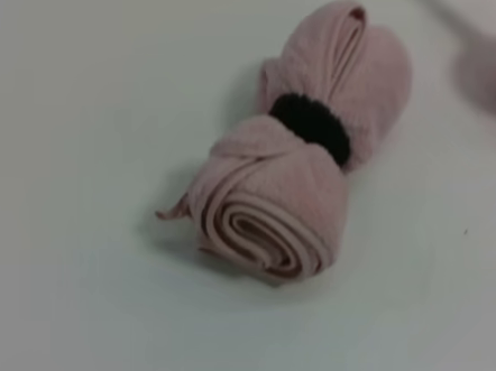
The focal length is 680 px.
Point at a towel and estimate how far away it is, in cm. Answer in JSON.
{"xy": [288, 152], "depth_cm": 41.5}
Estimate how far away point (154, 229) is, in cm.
46.7
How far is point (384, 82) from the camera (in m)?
0.461
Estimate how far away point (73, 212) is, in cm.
47.5
